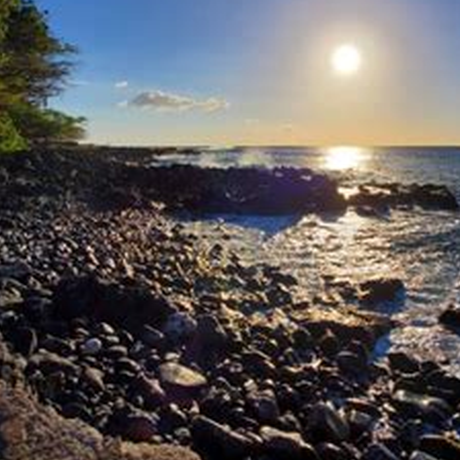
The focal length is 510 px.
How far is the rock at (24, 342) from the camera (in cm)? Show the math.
Edge pixels: (24, 326), (24, 355)
Actual size ≈ 28.4 cm
Size in the image = 355 - 326 = 29 px
Distance from the camera = focal length * actual size / size in the image = 510 * 28.4 / 29 = 499.4 cm
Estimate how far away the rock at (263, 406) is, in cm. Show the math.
Edge pixels: (248, 406), (279, 406)
Actual size ≈ 27.3 cm
Size in the image = 279 - 248 = 31 px
Distance from the camera = focal length * actual size / size in the image = 510 * 27.3 / 31 = 449.1 cm
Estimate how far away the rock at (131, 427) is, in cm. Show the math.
Edge pixels: (107, 420), (158, 432)
Actual size ≈ 39.3 cm
Size in the image = sqrt((158 - 107)^2 + (432 - 420)^2) = 52 px
Distance from the camera = focal length * actual size / size in the image = 510 * 39.3 / 52 = 385.4 cm
